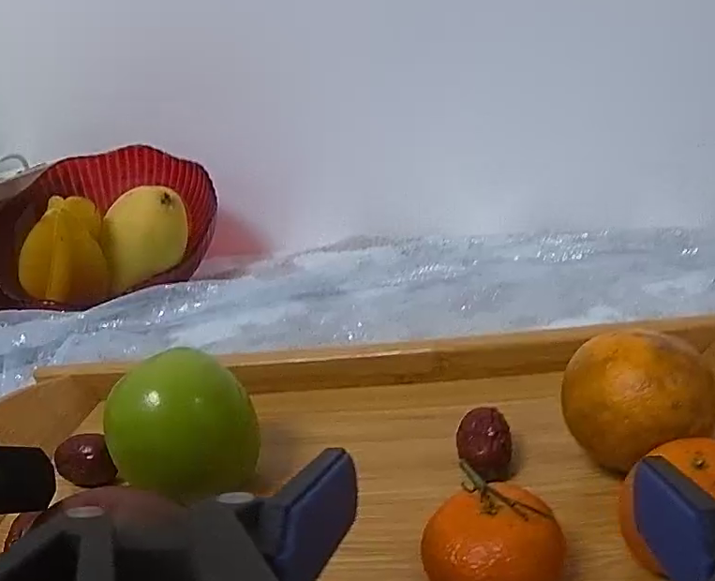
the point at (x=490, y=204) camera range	666 mm
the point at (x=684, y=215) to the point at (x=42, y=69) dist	722 mm
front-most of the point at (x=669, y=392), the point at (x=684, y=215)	the point at (x=669, y=392)
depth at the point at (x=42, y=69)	728 mm
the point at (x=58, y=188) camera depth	652 mm
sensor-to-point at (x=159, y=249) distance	547 mm
